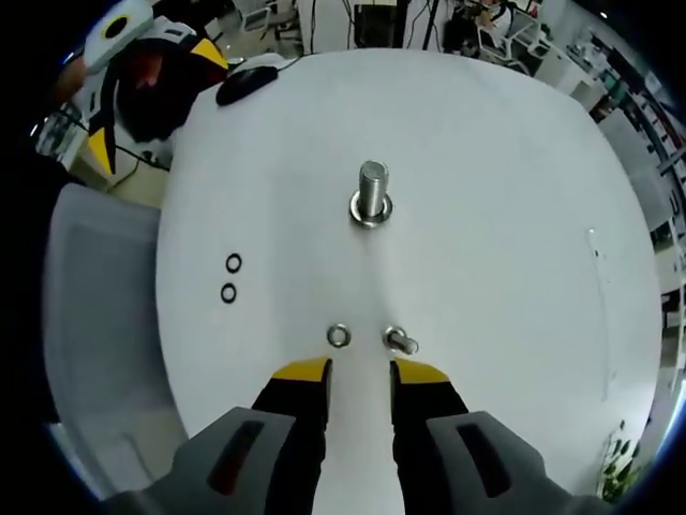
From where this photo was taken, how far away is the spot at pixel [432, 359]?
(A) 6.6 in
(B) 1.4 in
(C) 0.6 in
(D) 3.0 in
(A) 6.6 in
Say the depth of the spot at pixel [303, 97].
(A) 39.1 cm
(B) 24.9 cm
(B) 24.9 cm
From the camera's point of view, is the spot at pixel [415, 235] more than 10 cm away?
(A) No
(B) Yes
(B) Yes
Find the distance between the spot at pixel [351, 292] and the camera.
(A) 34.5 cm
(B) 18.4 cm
(B) 18.4 cm
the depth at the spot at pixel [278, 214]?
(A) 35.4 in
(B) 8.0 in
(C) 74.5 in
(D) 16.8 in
(B) 8.0 in
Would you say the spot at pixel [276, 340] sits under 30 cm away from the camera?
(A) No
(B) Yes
(B) Yes
